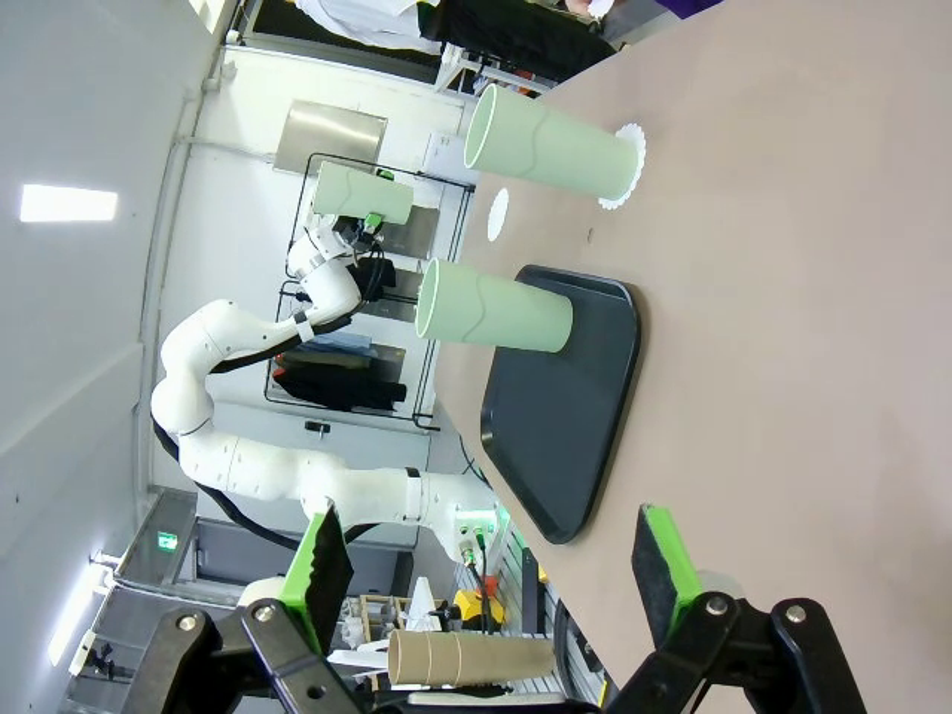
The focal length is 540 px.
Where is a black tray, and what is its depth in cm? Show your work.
Position in the image: (573, 432)
Edge pixels: (527, 512), (589, 276)
Span in pixels = sqrt((589 - 527)^2 + (512 - 276)^2) = 244 px
Real span ≈ 26.5 cm
Depth = focal length * real span / span in pixels = 540 * 26.5 / 244 = 58.6 cm
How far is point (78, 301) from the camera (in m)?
2.45
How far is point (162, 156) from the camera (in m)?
3.19
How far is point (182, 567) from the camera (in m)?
3.89
